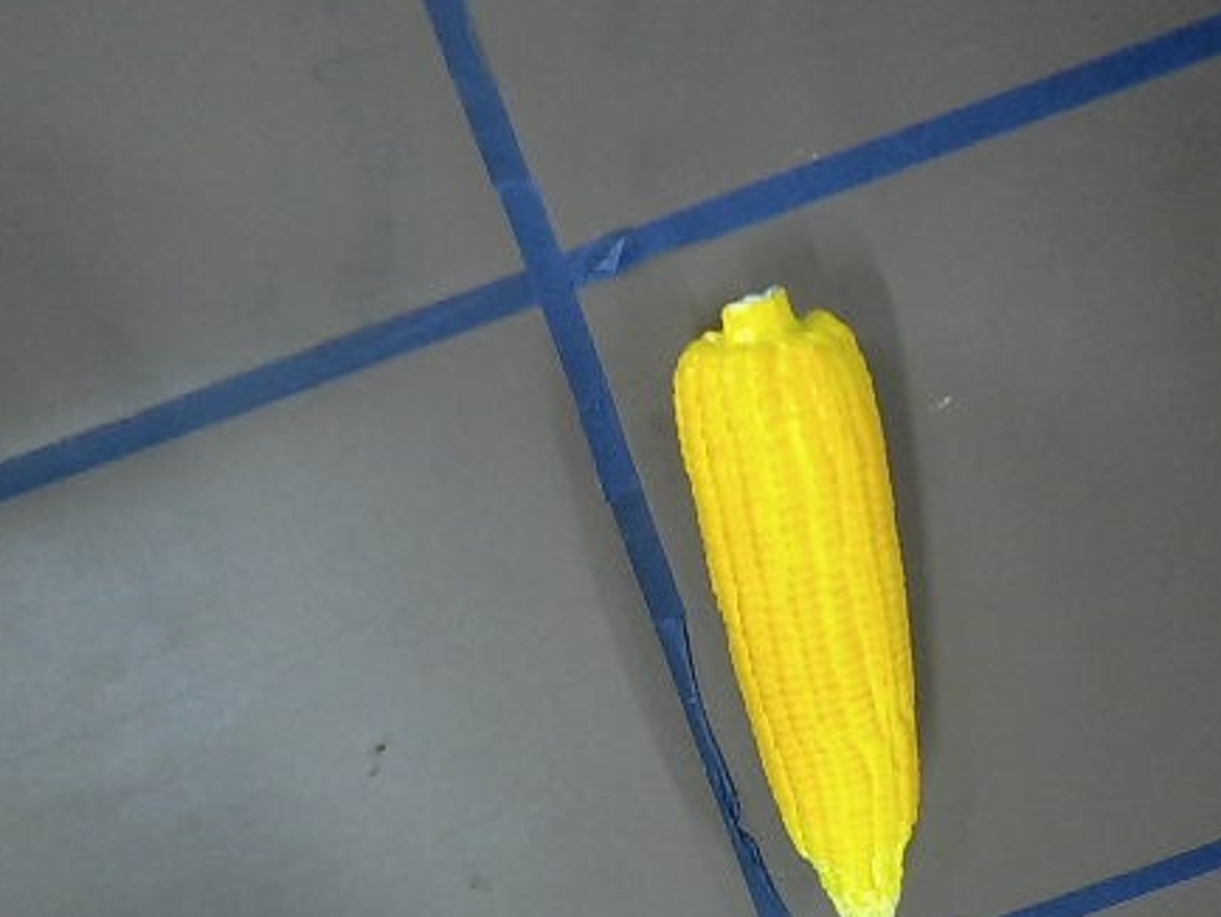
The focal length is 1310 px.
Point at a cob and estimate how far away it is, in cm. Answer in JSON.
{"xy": [780, 428], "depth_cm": 31.9}
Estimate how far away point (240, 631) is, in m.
0.369
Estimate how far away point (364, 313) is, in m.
0.346
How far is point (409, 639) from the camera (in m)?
0.374
